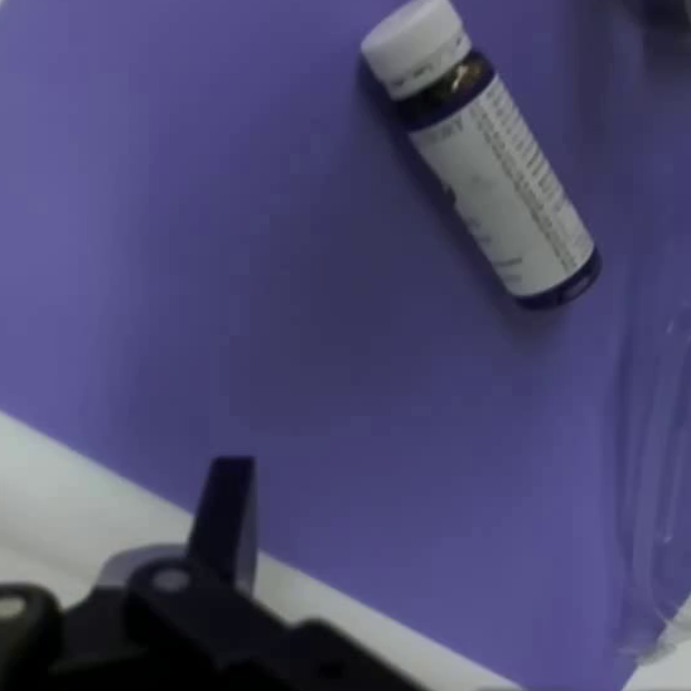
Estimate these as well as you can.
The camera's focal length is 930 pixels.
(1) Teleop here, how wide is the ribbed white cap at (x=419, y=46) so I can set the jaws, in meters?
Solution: About 0.022 m.
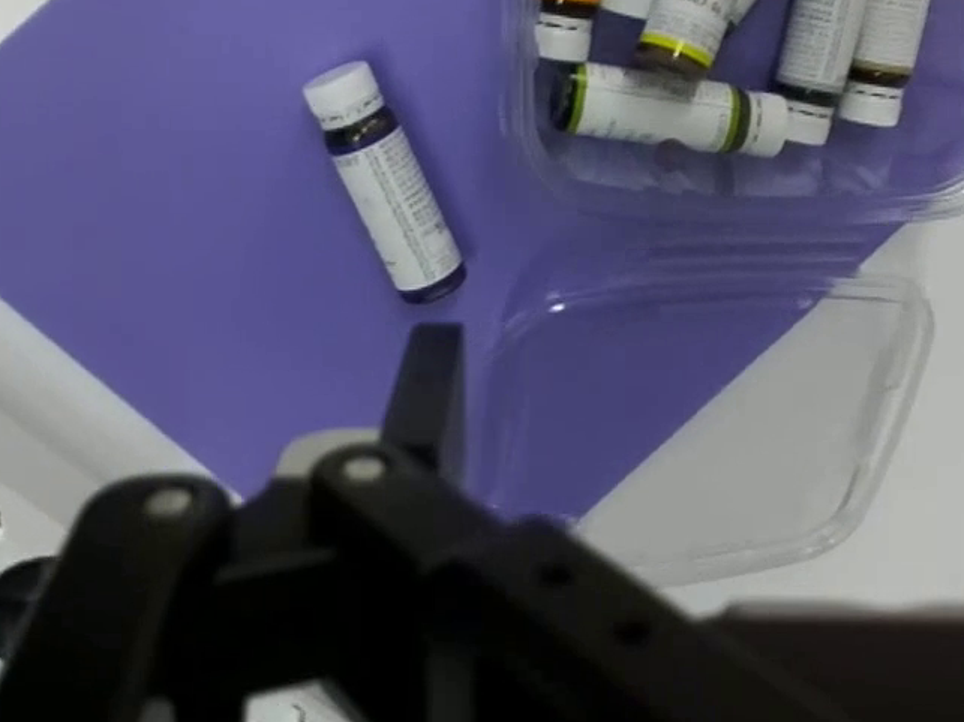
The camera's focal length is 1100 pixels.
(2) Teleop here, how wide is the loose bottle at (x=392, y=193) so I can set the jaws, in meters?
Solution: About 0.024 m.
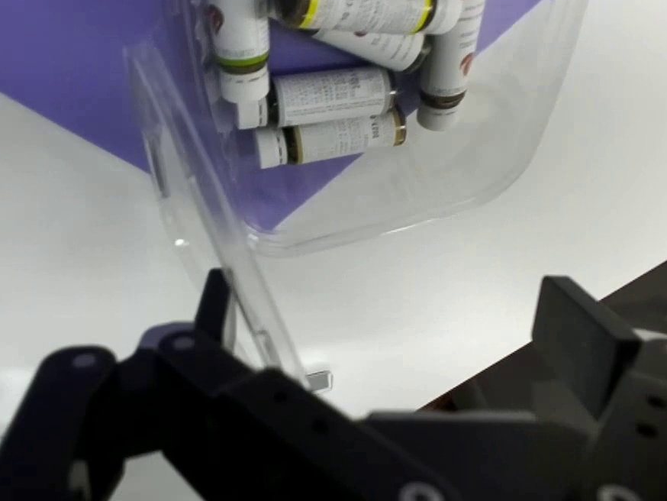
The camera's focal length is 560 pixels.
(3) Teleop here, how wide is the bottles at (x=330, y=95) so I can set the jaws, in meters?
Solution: About 0.022 m.
